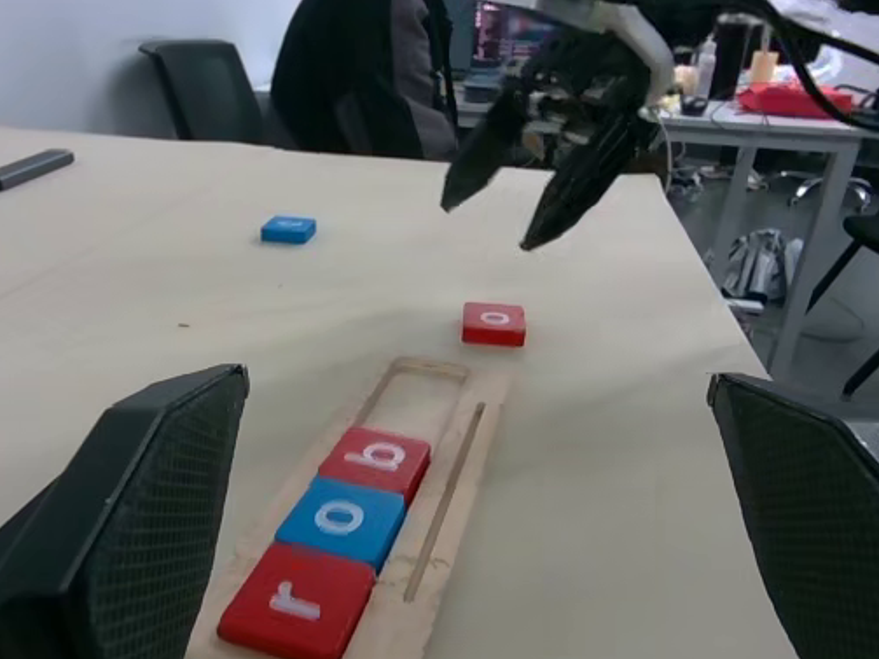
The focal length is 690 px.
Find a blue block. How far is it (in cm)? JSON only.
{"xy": [352, 521], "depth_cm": 23.0}
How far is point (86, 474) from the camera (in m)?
0.067
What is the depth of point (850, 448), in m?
0.071
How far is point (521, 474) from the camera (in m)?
0.284
